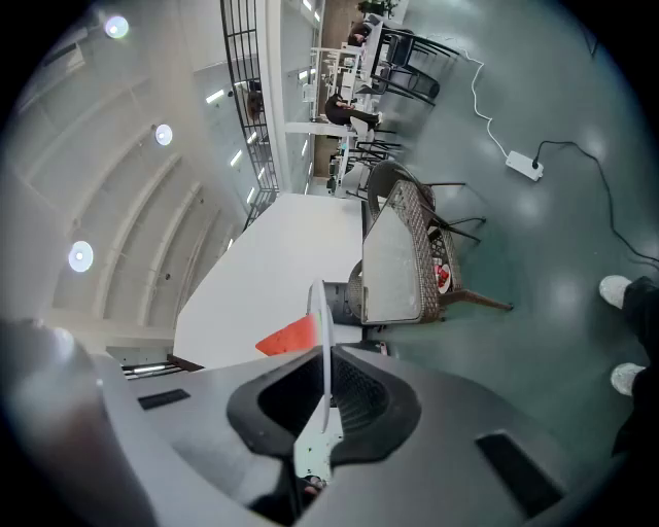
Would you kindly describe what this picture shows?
A wide-angle camera on a gripper looks out over a large room with a smooth grey-green floor, furniture, a white power strip with cables, a person's shoes at the edge, and people sitting farther away.
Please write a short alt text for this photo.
Sideways fisheye view from a gripper of a bright indoor space with tables, chairs and people seated in the background.
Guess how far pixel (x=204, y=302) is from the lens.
~90.3 in.
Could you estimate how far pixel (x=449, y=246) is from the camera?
~26.2 in.
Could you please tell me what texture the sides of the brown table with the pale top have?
A woven, wicker-like texture
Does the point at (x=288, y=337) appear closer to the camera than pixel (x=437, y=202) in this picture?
Yes.
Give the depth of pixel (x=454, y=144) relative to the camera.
~32.4 in.
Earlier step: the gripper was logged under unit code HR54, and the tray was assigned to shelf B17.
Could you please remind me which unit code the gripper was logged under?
HR54
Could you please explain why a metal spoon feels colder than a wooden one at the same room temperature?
Metal conducts heat away from your hand faster than wood does.
